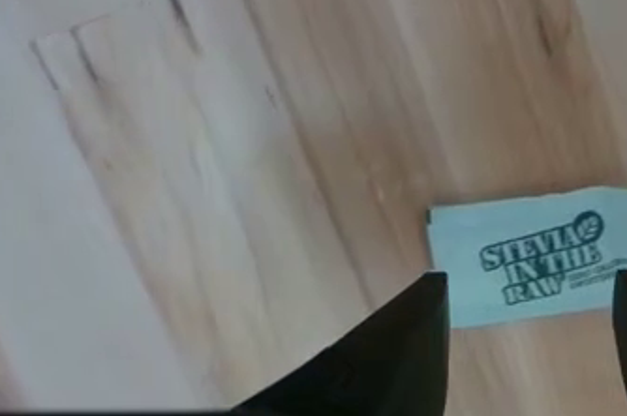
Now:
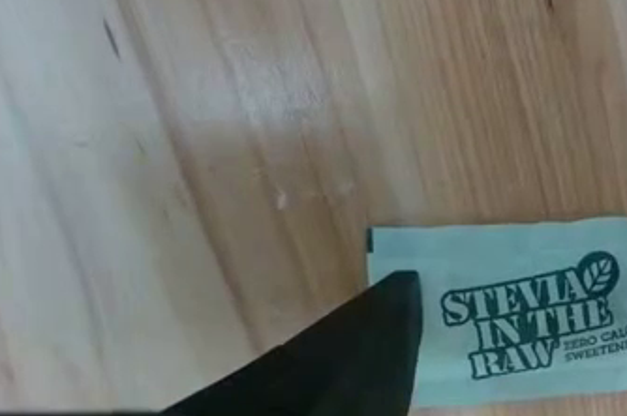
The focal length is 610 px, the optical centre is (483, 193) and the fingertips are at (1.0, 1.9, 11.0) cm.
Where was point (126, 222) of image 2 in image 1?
[282, 213]
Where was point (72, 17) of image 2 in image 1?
[247, 87]
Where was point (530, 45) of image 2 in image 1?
[539, 82]
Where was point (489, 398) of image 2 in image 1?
[519, 316]
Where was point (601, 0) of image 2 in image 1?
[584, 48]
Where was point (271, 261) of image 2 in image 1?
[373, 232]
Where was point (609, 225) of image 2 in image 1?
[593, 194]
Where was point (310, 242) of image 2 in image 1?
[397, 218]
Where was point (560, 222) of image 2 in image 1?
[559, 193]
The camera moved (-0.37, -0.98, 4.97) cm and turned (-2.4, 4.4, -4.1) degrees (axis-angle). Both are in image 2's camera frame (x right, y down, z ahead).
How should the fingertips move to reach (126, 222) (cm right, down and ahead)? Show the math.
In image 1: (282, 213)
Lens distortion: small
With the camera's turn undone = (282, 213) rotated by (2.4, -4.4, 4.1) degrees = (229, 171)
Parallax in x = 229 - 126 = 103 px
Pixels from centre = 229 - 483 = -254 px
Depth = (focal length * move right - pixels from centre * move ahead) / parallax = (610 * (-0.37) - (-254) * 4.97) / 103 = (-225.7 - (-1262.38)) / 103 = 1036.68 / 103 = 10.1 cm
Right of the camera = (x - centre x) * depth / focal length = (126 - 483) * 10.1 / 610 = -5.9 cm
Down from the camera = (y - centre y) * depth / focal length = (222 - 193) * 10.1 / 610 = 0.5 cm
From the fingertips = (right, down, depth) - fingertips = (-5.9, 0.5, 10.1) - (1.0, 1.9, 11.0) = (-6.9, -1.4, -0.9) cm
Between the fingers? no
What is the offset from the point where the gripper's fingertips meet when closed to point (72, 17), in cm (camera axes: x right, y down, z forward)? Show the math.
In image 1: (247, 87)
Lens distortion: small
With the camera's turn undone = (247, 87) rotated by (2.4, -4.4, 4.1) degrees = (199, 37)
Parallax in x = 199 - 72 = 127 px
Pixels from centre = 199 - 483 = -284 px
Depth = (focal length * move right - pixels from centre * move ahead) / parallax = (610 * (-0.37) - (-284) * 4.97) / 127 = (-225.7 - (-1411.48)) / 127 = 1185.78 / 127 = 9.3 cm
Right of the camera = (x - centre x) * depth / focal length = (72 - 483) * 9.3 / 610 = -6.3 cm
Down from the camera = (y - centre y) * depth / focal length = (17 - 193) * 9.3 / 610 = -2.7 cm
From the fingertips = (right, down, depth) - fingertips = (-6.3, -2.7, 9.3) - (1.0, 1.9, 11.0) = (-7.3, -4.6, -1.7) cm
Between the fingers? no
